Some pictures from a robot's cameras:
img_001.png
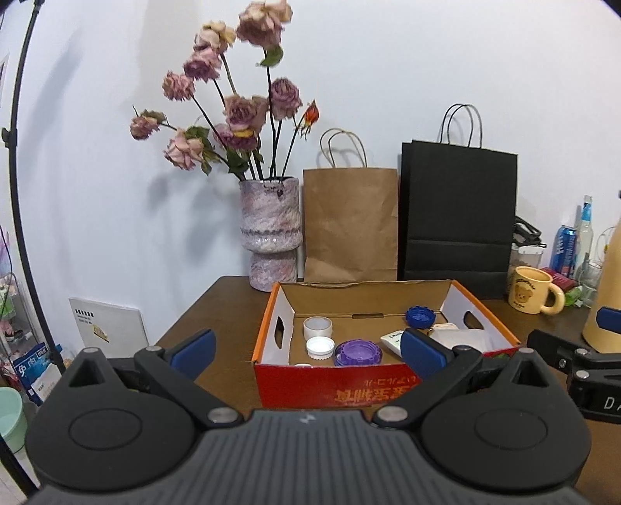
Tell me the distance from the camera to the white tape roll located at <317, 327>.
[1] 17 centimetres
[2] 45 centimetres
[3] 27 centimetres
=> 2
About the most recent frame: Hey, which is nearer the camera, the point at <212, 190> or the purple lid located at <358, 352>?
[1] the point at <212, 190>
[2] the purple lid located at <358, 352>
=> 2
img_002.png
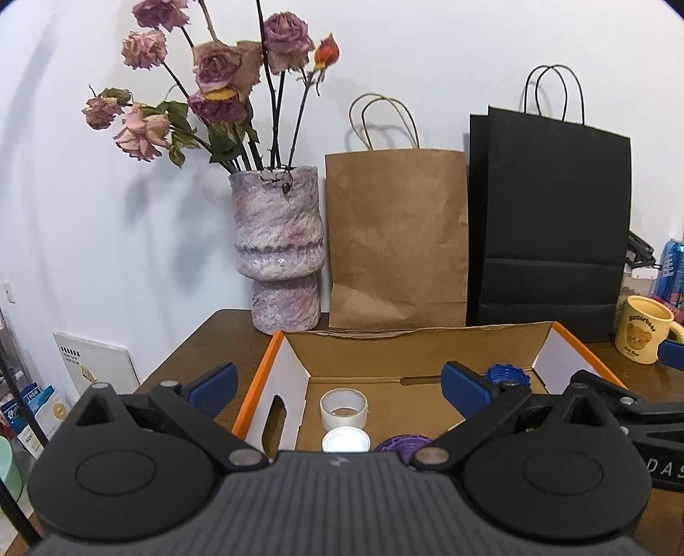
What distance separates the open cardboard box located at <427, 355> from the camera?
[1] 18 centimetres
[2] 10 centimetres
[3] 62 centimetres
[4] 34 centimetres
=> 4
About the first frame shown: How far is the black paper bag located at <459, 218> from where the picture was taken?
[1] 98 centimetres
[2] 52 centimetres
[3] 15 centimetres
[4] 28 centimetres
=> 2
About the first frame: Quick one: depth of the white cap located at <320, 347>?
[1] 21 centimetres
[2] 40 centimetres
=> 2
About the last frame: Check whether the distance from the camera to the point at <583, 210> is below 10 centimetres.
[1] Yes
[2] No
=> 2
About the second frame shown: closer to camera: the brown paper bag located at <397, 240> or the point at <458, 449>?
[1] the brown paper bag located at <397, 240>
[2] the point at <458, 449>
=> 2
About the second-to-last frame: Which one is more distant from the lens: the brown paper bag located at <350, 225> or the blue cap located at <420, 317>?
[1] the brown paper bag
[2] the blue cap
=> 1
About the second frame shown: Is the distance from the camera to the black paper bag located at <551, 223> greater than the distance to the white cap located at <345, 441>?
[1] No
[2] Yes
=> 2
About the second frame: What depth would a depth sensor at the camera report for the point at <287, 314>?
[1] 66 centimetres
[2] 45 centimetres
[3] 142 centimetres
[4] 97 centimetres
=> 2
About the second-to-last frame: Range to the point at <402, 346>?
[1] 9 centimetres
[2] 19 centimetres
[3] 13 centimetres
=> 3
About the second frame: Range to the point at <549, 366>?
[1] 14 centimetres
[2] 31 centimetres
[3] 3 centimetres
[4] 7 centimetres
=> 2
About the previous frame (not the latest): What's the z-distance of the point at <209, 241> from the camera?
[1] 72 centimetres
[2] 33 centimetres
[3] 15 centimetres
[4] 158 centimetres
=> 1
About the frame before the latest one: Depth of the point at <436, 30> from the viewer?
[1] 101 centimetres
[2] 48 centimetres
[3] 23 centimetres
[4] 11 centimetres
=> 2
